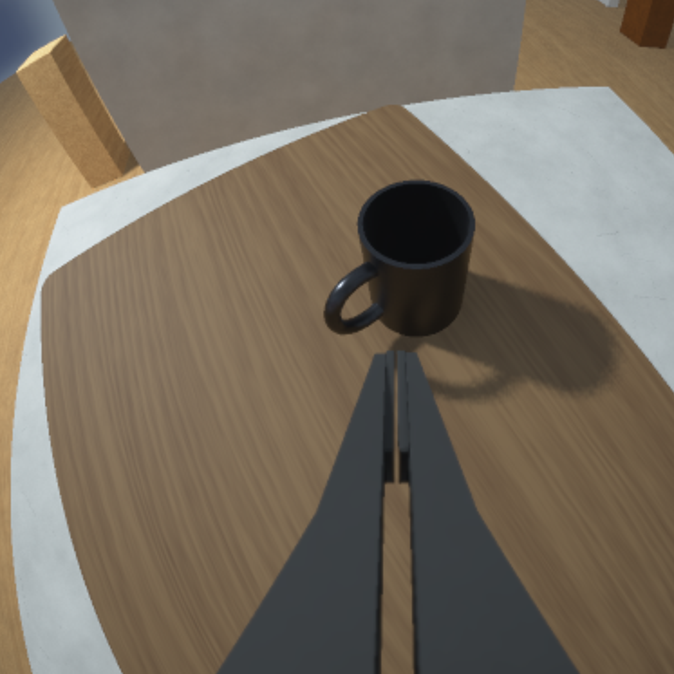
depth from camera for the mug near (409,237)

276 millimeters or so.

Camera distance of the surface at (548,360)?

Estimated at 250 millimeters.

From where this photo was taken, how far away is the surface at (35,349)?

Its depth is about 336 millimeters.

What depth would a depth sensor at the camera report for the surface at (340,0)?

It's about 474 millimeters away.

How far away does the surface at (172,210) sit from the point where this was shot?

That's 374 millimeters.

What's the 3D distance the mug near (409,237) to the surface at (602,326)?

I'd say 154 millimeters.

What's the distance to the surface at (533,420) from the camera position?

236 millimeters from the camera.

